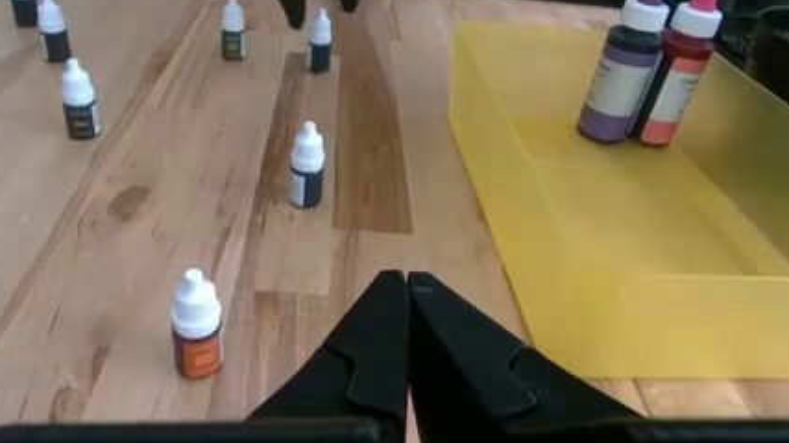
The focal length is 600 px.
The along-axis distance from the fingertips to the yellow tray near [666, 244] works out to 0.213 metres.
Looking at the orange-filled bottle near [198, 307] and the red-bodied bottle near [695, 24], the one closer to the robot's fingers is the orange-filled bottle.
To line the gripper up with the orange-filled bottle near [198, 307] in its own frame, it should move 0.065 metres left and 0.064 metres down.
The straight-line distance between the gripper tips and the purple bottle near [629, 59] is 0.359 metres.
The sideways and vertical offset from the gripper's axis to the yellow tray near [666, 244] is 0.175 metres right and 0.092 metres down.
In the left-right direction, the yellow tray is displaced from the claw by 0.175 metres right.
